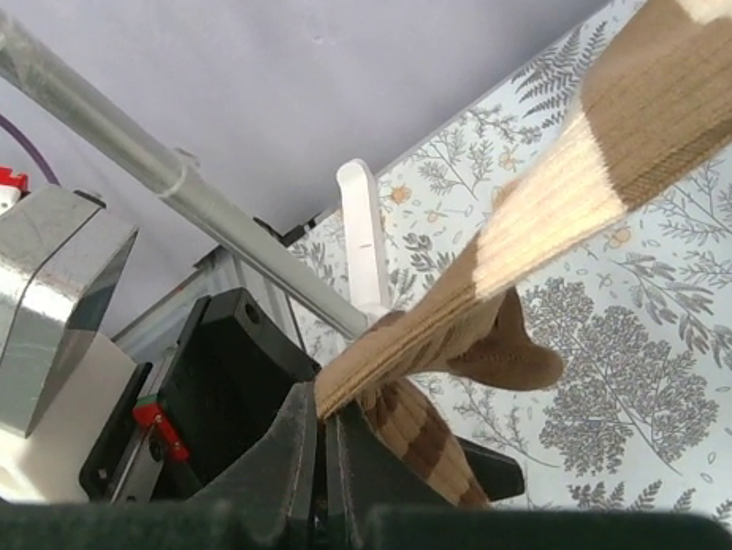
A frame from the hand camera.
farther of the spot at pixel (x=37, y=359) and the spot at pixel (x=518, y=35) = spot at pixel (x=518, y=35)
the spot at pixel (x=341, y=273) range from camera (millimeters) = 580
farther object (the spot at pixel (x=710, y=341) | the spot at pixel (x=84, y=248)) = spot at pixel (x=710, y=341)
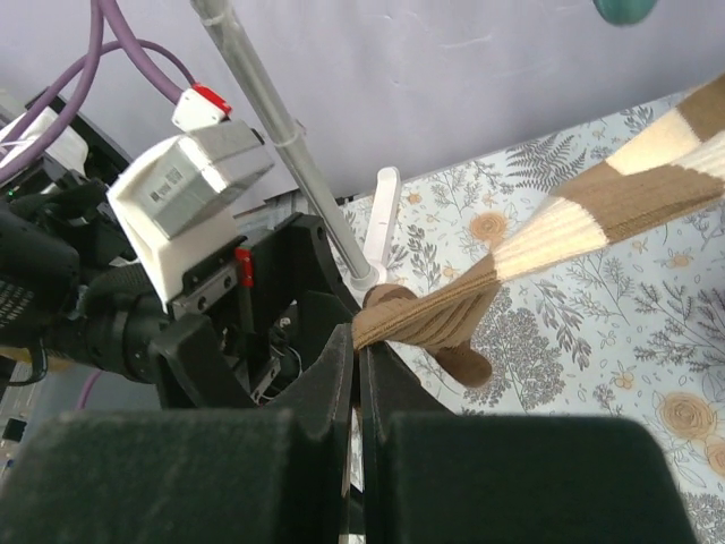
farther of the spot at pixel (x=68, y=141) and the spot at pixel (x=26, y=88) = spot at pixel (x=26, y=88)
the spot at pixel (x=298, y=99) range from camera (millimeters) = 577
farther object (the spot at pixel (x=164, y=381) | the spot at pixel (x=250, y=353)) = spot at pixel (x=250, y=353)
